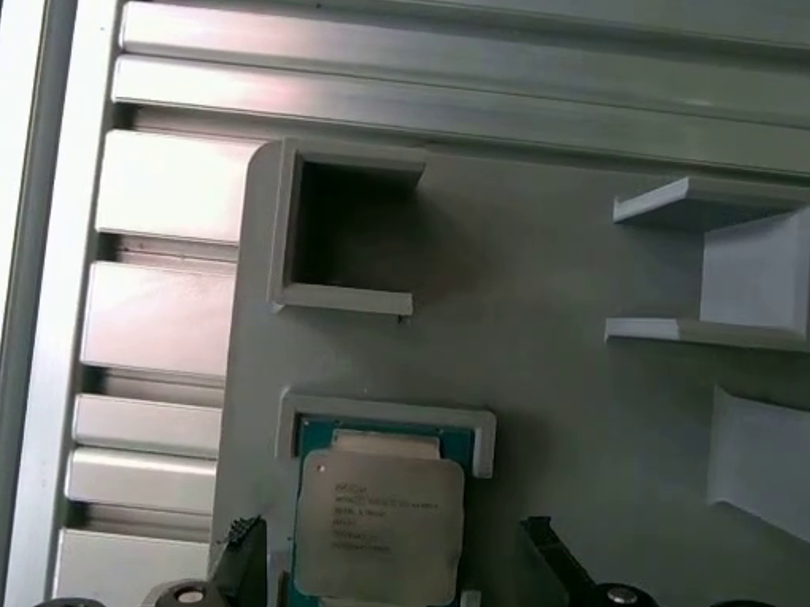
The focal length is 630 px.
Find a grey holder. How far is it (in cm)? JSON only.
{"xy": [758, 235], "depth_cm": 16.0}
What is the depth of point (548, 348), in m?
0.182
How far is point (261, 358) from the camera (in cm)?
18.1
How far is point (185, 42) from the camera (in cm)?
19.1
